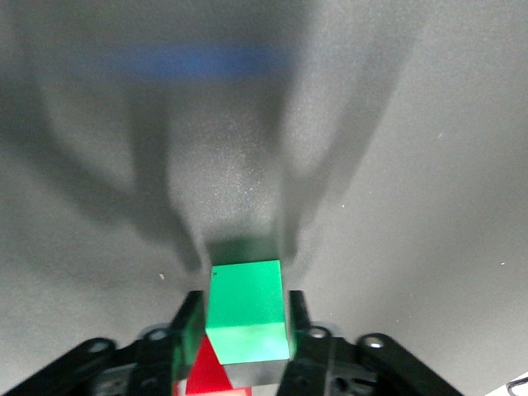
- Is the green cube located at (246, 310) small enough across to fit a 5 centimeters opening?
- Yes
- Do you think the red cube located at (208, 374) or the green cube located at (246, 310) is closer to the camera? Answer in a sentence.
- The green cube is nearer the lens.
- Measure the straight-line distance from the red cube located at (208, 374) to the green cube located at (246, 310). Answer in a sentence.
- I'd say 4.9 centimeters.
